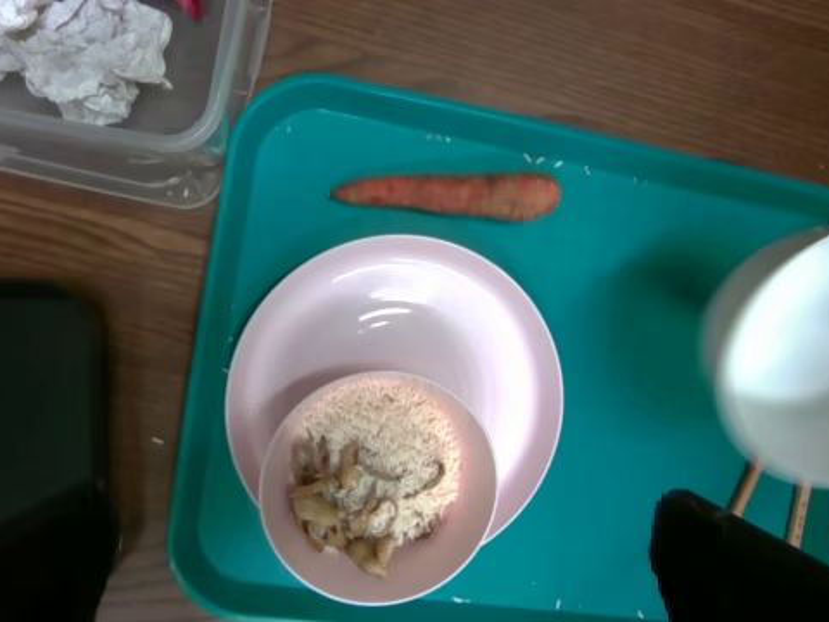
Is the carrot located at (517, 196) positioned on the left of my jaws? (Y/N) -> N
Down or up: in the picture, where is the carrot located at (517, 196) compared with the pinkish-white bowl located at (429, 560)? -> up
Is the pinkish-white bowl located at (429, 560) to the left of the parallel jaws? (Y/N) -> N
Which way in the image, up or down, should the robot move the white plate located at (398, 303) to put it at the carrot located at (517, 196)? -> up
